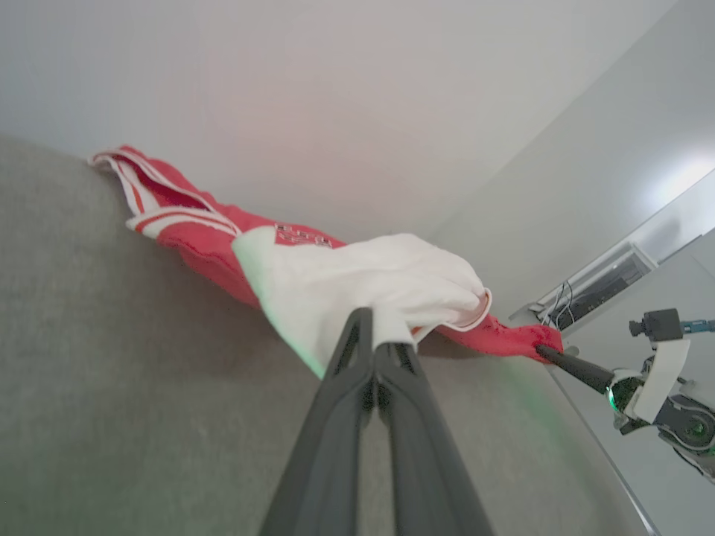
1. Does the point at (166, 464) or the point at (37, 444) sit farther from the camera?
Farther: the point at (166, 464)
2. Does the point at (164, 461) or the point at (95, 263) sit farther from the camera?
Farther: the point at (95, 263)
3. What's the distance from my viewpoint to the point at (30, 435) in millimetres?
Roughly 147 millimeters from the viewpoint.
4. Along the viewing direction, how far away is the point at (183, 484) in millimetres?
167 millimeters or so.
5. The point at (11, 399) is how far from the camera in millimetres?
Depth: 152 millimeters.
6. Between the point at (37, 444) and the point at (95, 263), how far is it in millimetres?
Just about 112 millimeters.
